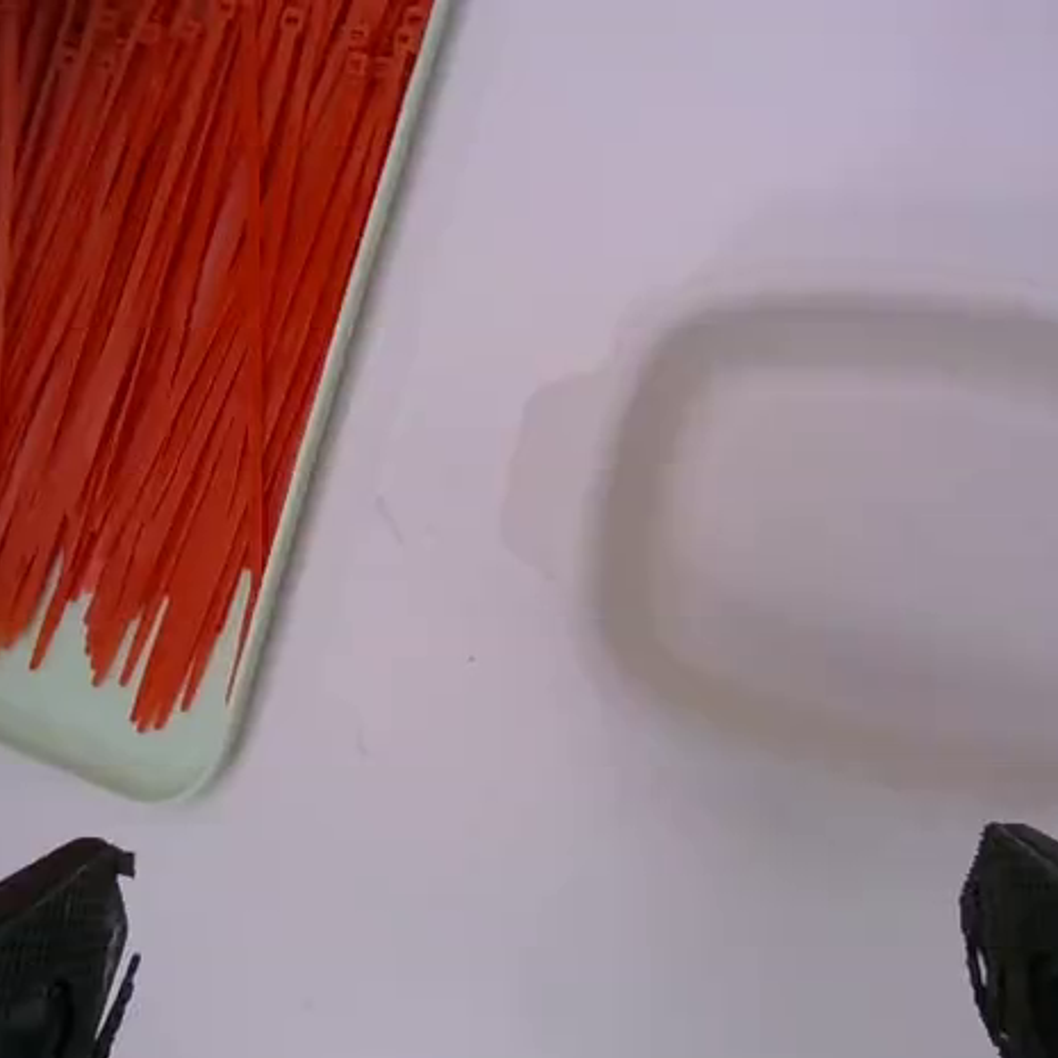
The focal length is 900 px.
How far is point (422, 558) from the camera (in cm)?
32.1
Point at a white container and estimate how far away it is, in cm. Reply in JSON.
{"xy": [906, 549], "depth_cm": 27.7}
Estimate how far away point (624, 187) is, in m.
0.32
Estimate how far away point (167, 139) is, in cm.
35.3
